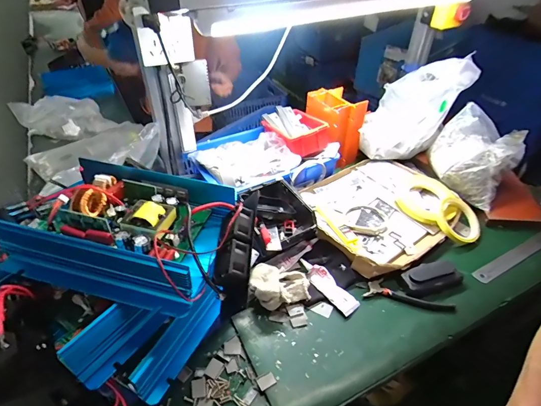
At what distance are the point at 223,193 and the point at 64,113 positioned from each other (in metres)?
0.738

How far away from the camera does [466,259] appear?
61.1 centimetres

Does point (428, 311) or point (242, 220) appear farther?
point (428, 311)

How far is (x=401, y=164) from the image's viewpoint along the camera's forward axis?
78.6cm

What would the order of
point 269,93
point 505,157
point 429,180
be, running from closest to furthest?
point 505,157 → point 429,180 → point 269,93

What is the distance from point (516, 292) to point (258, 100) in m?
1.766

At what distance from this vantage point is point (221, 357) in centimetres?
47.8

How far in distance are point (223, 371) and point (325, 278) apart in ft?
0.720

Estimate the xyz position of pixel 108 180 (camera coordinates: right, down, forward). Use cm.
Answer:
(-20.2, -2.8, 41.7)

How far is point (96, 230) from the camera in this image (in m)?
0.357

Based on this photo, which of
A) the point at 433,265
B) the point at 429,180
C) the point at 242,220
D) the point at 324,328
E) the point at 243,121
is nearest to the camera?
the point at 242,220

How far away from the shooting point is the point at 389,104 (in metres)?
0.834

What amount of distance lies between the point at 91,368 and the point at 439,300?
0.491 m

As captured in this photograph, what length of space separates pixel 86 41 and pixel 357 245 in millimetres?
998

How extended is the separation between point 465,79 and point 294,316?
1.984 feet

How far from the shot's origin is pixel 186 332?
15.33 inches

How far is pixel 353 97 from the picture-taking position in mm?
2058

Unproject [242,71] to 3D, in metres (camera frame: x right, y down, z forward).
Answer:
(-0.113, -0.533, 1.373)

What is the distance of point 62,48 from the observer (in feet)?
4.794

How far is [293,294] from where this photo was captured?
0.543 meters

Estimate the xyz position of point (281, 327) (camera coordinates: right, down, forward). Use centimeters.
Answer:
(1.6, 19.2, 51.5)

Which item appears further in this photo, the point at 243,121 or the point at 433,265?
the point at 243,121

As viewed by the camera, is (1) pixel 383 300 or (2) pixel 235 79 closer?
(1) pixel 383 300
